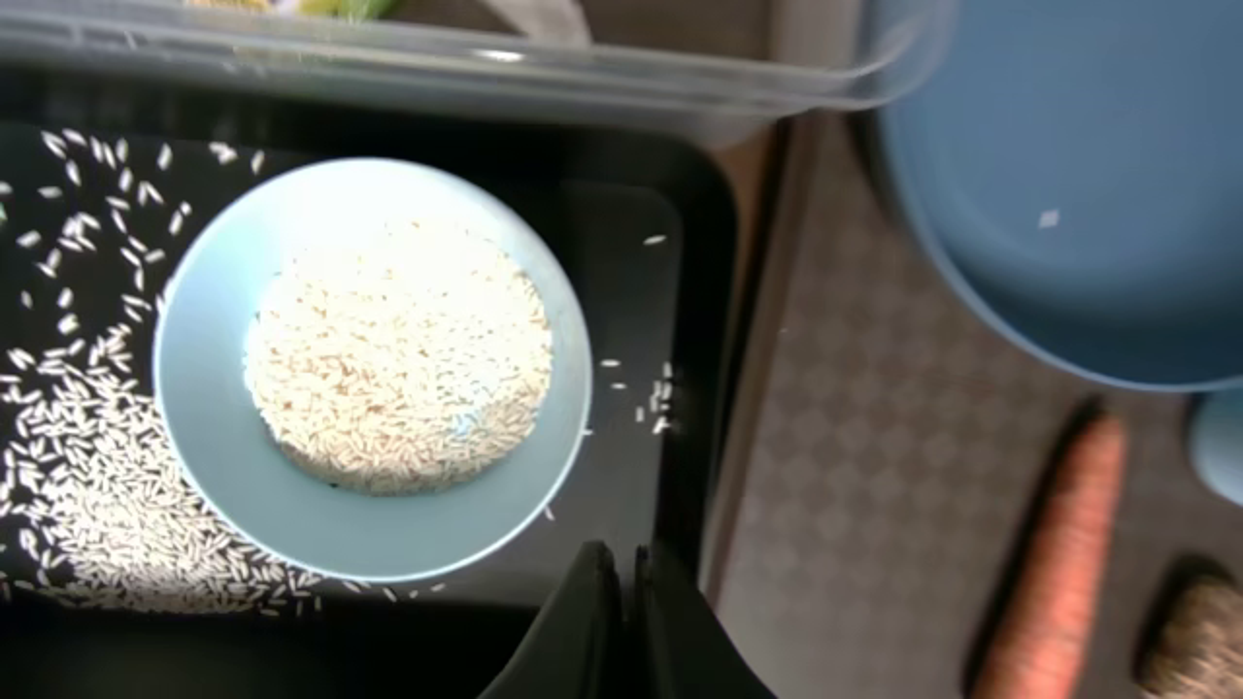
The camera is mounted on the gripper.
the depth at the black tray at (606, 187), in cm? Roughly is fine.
22 cm
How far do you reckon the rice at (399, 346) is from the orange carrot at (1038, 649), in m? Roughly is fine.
0.26 m
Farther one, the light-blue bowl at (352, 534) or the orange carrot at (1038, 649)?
the orange carrot
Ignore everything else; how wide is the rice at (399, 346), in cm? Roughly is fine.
10 cm
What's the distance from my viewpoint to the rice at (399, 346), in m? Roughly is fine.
0.21 m
